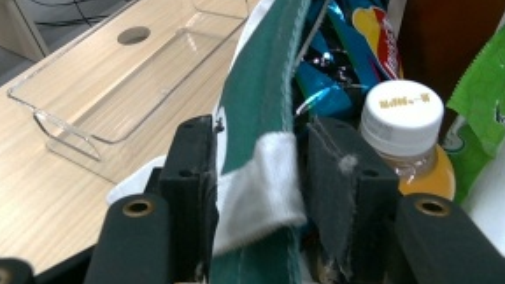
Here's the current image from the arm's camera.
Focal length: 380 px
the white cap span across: 0.029 m
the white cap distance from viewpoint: 0.153 m
